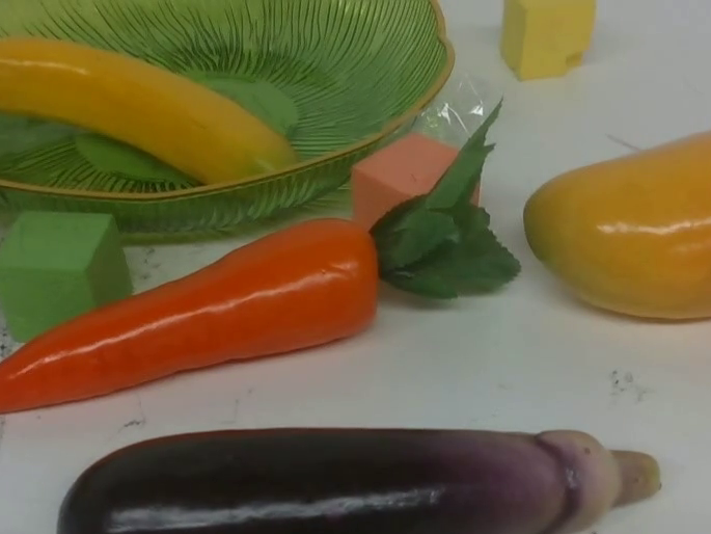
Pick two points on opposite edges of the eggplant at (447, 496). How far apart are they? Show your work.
True size ≈ 16.9 cm
Endpoints: (57, 528), (660, 480)
Size in pixels = √((660 - 57)² + (528 - 480)²) = 605 px
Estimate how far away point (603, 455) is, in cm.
25.9
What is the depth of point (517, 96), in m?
0.46
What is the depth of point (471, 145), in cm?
32.8
